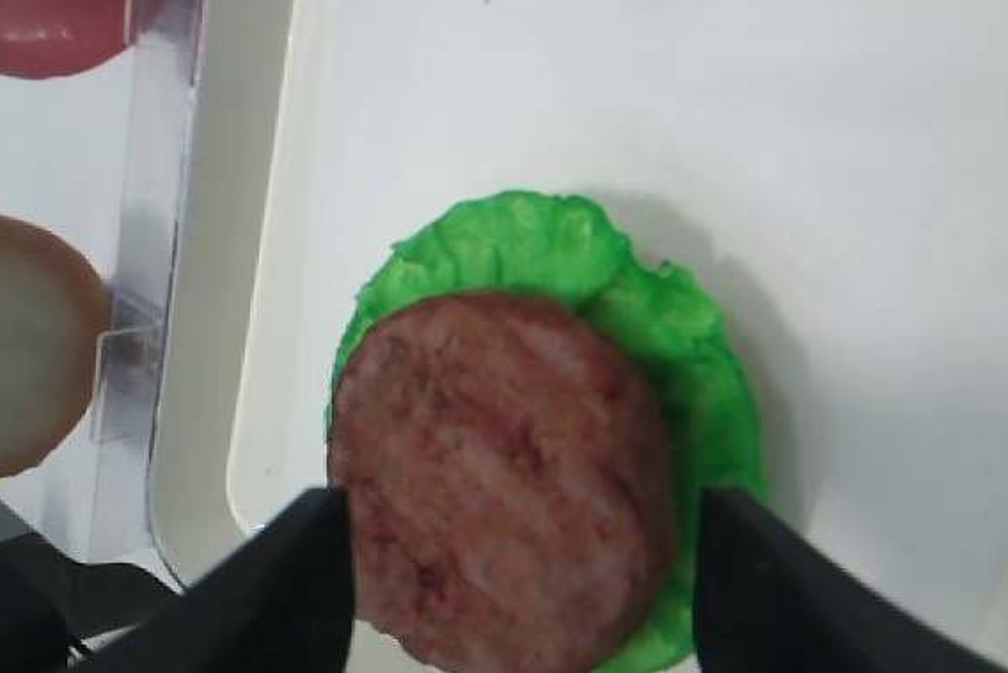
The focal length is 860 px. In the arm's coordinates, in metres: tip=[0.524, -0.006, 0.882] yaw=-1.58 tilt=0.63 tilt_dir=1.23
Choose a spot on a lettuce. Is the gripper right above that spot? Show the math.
Lettuce: at (558, 249)
Going straight down, the gripper lands at: (710, 437)
Error right in the image: about -0.037 m
Error up in the image: about 0.037 m
Image right, in the arm's axes = (cos(yaw), sin(yaw)) = (cos(-1.58), sin(-1.58)) = (-0.009, -1.000)
Image up, in the arm's axes = (-sin(yaw), cos(yaw)) = (1.000, -0.009)
Move = error right * image right + error up * image up = -0.037 * (-0.009, -1.000) + 0.037 * (1.000, -0.009) = (0.037, 0.037) m
Target = tip + move = (0.524, -0.006) + (0.037, 0.037) = (0.561, 0.031) m
Distance to move = sqrt(0.037^2 + 0.037^2) = 0.052 m
Lined up (within 0.02 m)? 0.052 >= 0.02, so no
